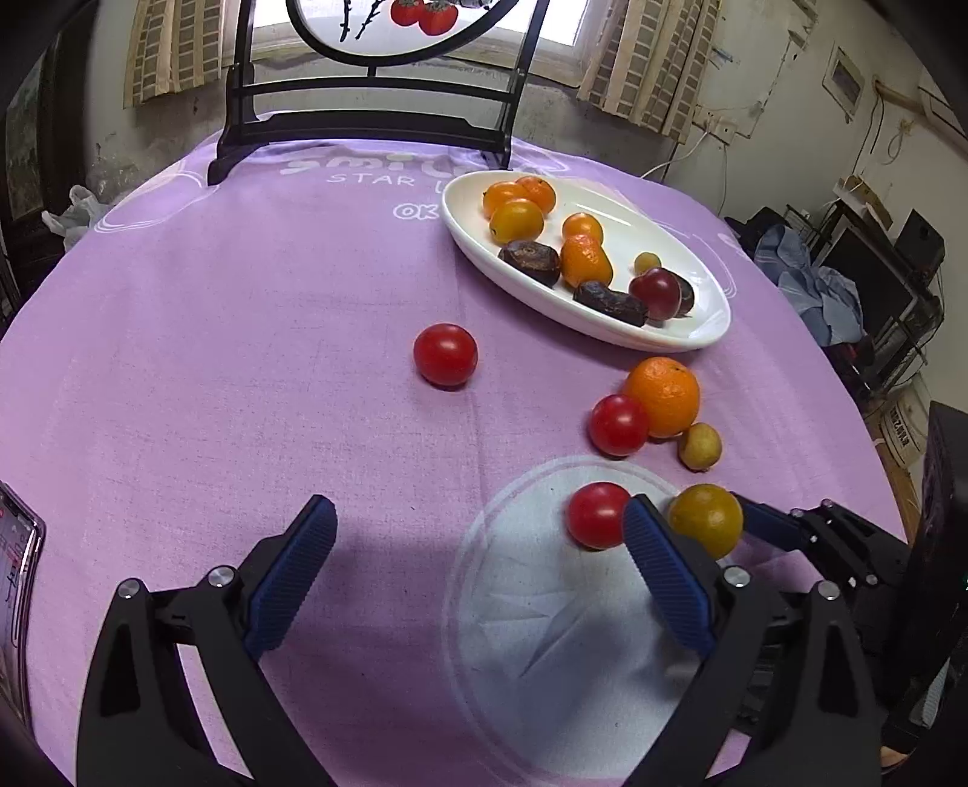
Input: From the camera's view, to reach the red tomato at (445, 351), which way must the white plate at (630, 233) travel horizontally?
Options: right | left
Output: left
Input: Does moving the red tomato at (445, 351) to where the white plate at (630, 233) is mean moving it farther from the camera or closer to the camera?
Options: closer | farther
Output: farther
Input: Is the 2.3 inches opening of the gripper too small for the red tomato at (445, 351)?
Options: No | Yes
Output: No
